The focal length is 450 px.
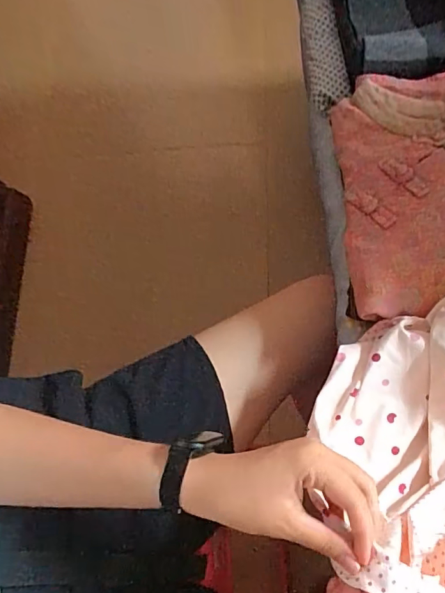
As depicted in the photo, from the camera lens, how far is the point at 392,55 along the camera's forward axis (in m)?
0.56

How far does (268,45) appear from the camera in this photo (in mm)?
1629

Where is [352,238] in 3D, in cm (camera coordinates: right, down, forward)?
(14.5, -5.3, 47.4)

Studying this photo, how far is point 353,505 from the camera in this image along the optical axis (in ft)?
0.78

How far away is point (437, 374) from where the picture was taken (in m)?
0.38

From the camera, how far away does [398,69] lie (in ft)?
1.84

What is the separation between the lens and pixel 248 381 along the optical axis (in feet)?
1.58

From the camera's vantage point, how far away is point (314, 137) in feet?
2.14

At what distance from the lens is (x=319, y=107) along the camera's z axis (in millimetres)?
629

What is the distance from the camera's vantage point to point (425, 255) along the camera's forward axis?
439 mm
